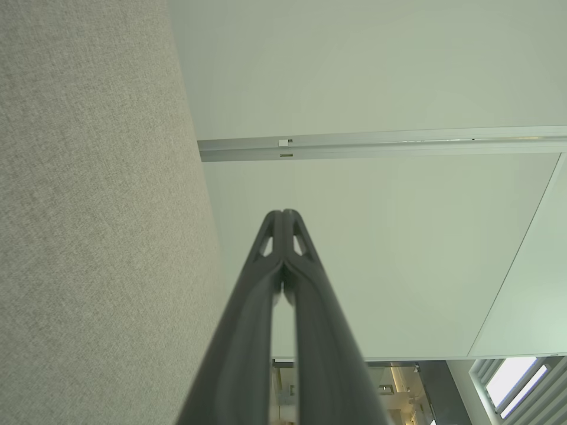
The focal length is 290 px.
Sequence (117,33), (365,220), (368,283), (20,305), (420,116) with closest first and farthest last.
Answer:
(20,305)
(117,33)
(420,116)
(365,220)
(368,283)

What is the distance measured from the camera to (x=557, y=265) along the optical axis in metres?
0.923

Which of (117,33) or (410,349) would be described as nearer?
(117,33)

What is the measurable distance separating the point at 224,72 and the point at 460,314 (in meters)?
1.119

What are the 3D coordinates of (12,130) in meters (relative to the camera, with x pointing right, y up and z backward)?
(-0.140, 0.042, -0.139)

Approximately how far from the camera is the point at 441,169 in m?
0.781

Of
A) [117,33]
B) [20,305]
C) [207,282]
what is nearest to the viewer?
[20,305]

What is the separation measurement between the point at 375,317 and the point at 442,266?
1.009 ft

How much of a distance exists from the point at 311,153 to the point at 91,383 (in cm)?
68.2

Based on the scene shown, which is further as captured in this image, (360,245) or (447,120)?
(360,245)

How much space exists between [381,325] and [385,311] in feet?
0.256

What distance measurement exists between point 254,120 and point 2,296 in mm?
660

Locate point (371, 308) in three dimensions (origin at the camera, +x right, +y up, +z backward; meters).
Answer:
(0.321, -0.345, -1.061)

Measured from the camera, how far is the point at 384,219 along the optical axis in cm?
87.3

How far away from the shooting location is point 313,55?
648 mm

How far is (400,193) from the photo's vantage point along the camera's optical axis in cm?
82.8

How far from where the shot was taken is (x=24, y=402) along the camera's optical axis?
0.149 meters

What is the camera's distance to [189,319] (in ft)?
1.182

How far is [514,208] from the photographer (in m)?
0.833

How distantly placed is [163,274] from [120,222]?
0.290 ft

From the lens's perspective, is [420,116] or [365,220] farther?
[365,220]

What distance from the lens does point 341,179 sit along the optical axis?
819 mm

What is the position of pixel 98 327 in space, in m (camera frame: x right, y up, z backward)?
(-0.132, -0.083, -0.204)
